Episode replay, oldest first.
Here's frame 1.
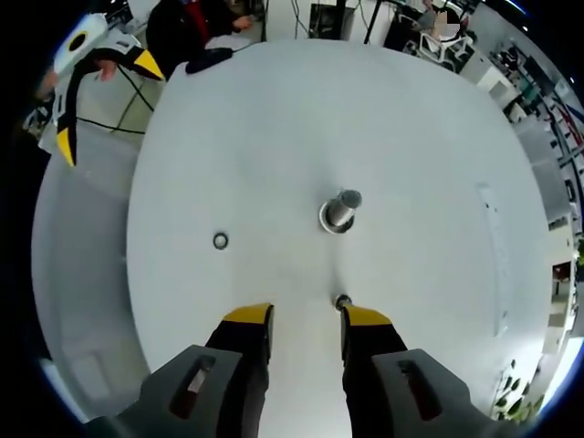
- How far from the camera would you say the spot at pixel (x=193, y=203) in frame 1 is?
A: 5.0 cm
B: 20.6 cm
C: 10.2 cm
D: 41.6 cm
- B
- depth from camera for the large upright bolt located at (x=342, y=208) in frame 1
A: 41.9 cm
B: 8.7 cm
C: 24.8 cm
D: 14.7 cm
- D
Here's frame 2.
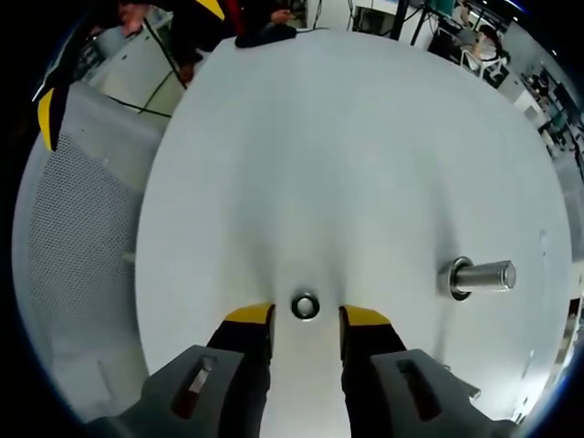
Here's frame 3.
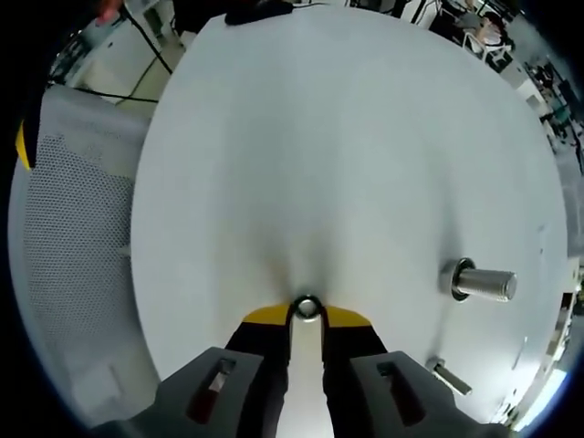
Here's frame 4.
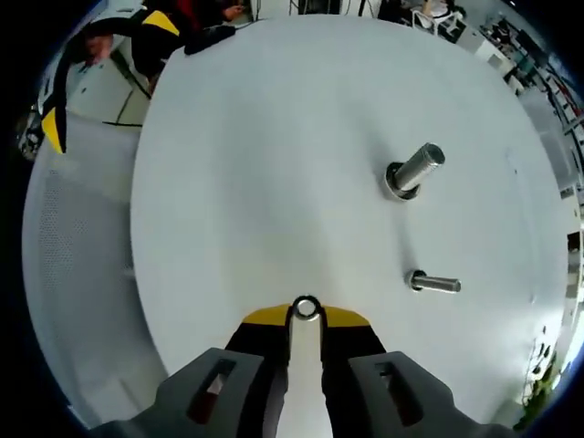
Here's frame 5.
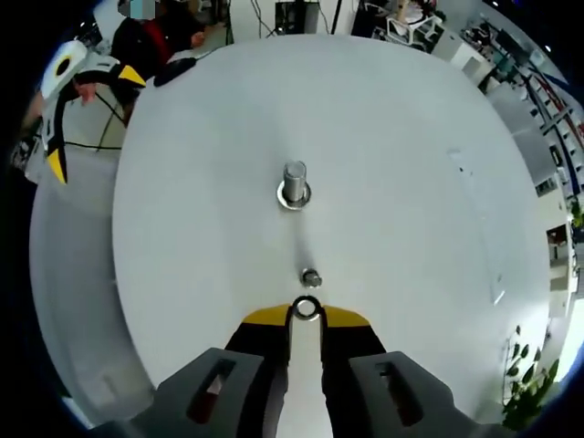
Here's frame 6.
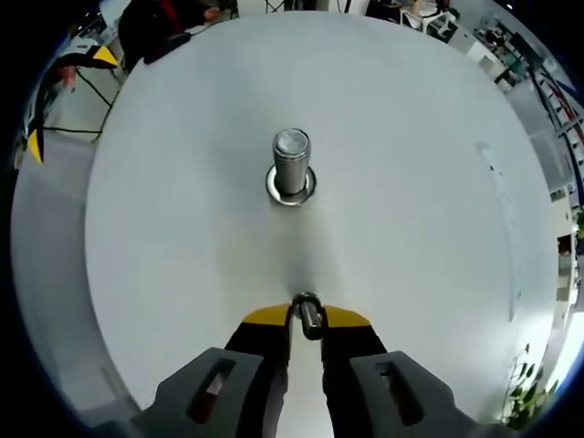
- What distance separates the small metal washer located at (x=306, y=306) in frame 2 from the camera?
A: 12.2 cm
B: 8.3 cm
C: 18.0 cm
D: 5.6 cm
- A
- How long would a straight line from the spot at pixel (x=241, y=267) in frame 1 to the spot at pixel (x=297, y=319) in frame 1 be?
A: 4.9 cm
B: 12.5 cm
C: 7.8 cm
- C
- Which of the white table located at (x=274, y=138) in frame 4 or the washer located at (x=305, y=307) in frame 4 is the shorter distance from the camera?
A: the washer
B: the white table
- A
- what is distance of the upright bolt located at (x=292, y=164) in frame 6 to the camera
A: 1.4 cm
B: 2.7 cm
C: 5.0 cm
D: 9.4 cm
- D
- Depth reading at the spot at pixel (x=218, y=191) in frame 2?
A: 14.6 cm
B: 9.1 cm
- A
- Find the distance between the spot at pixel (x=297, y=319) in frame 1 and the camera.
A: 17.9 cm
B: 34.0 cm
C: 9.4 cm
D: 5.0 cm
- A
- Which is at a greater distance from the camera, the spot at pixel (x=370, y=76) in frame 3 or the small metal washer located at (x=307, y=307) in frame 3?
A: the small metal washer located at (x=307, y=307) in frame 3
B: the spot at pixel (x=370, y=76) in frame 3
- B
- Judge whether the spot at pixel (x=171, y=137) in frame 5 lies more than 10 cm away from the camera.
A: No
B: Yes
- B
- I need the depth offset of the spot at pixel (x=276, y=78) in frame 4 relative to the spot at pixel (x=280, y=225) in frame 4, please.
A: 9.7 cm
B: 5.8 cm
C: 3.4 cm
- C
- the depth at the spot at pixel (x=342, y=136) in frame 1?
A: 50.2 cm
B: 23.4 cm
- B
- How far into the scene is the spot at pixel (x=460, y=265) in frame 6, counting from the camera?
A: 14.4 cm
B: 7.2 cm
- A
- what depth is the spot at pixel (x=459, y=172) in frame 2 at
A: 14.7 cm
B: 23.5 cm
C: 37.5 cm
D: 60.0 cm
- A
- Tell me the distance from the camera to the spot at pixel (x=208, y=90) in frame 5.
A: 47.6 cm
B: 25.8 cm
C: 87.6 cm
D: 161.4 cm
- B
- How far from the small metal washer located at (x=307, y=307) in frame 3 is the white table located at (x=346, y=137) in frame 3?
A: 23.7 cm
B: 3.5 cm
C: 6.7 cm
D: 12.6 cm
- D
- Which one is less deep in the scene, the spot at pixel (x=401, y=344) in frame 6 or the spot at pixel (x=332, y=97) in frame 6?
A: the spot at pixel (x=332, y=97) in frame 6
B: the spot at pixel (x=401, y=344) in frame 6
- B
